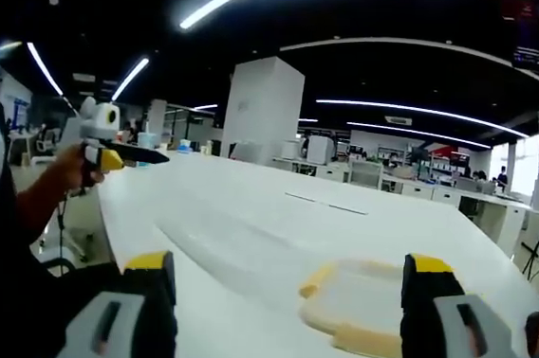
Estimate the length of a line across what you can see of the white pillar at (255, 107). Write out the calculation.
Physical span ≈ 151.0 cm
Opposite edges: (227, 102), (299, 116)
Span in pixels = sqrt((299 - 227)^2 + (116 - 102)^2) = 73 px
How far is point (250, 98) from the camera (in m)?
3.509
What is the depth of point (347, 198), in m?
0.769
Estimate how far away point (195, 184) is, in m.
0.652
